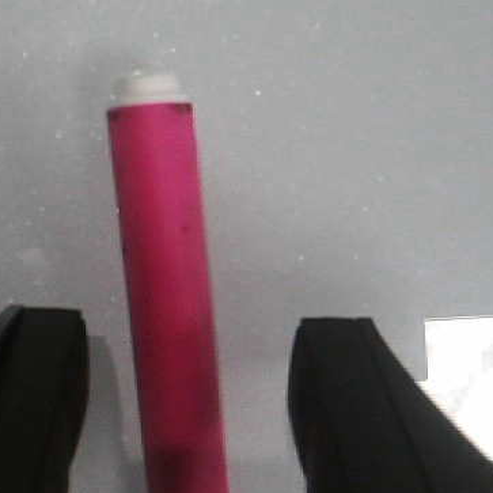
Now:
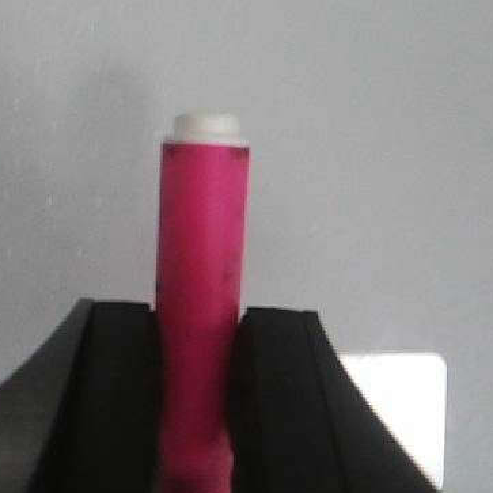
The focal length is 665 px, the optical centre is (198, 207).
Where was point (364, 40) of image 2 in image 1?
out of view
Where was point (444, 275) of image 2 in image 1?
out of view
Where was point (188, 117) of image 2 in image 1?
moved
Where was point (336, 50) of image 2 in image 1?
out of view
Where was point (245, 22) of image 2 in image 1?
out of view
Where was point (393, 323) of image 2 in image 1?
out of view
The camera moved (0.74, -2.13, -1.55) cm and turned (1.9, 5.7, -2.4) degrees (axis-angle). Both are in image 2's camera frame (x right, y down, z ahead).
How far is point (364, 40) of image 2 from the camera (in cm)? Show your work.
Match in image 1: out of view, so can't triangulate
Depth ≈ 15.5 cm
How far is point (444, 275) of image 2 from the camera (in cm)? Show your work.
Match in image 1: out of view, so can't triangulate
Depth ≈ 16.2 cm
